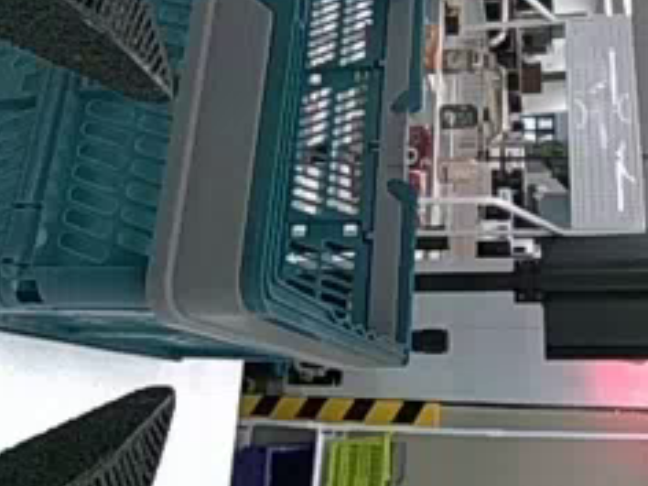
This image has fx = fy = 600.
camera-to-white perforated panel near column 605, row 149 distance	168.3 centimetres
